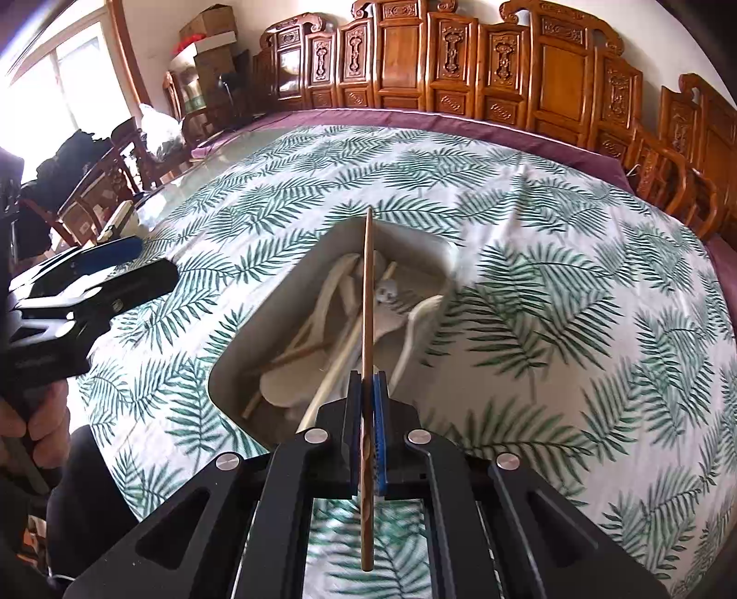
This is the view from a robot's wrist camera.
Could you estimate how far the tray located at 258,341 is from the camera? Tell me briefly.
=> The tray located at 258,341 sits 215 millimetres from the camera.
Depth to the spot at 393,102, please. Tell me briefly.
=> The spot at 393,102 appears at a camera distance of 1056 millimetres.
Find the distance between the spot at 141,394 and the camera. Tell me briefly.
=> From the lens, the spot at 141,394 is about 233 millimetres away.
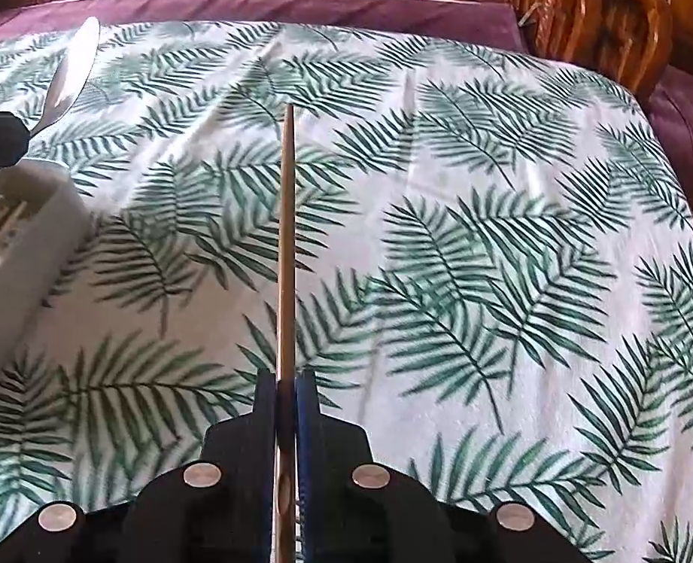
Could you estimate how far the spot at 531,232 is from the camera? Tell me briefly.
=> The spot at 531,232 sits 336 millimetres from the camera.
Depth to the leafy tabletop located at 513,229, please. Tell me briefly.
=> The leafy tabletop located at 513,229 appears at a camera distance of 336 millimetres.
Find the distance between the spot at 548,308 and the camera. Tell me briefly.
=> From the lens, the spot at 548,308 is about 292 millimetres away.
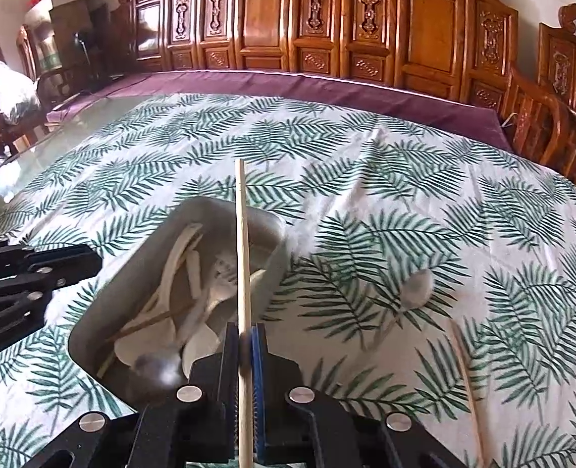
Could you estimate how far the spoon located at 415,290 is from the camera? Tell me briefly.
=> The spoon located at 415,290 sits 287 millimetres from the camera.
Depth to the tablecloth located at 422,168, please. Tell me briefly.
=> The tablecloth located at 422,168 appears at a camera distance of 449 millimetres.
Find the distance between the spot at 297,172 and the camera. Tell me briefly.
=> From the lens, the spot at 297,172 is about 437 millimetres away.
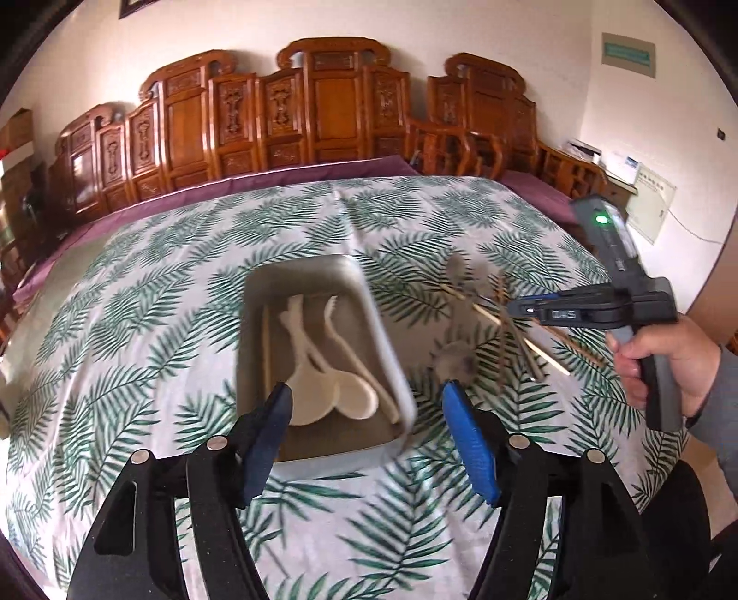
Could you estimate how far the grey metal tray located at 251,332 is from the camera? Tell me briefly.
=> The grey metal tray located at 251,332 sits 250 millimetres from the camera.
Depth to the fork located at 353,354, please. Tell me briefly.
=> The fork located at 353,354 appears at a camera distance of 261 millimetres.
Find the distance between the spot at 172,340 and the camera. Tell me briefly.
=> From the lens, the spot at 172,340 is about 275 millimetres away.
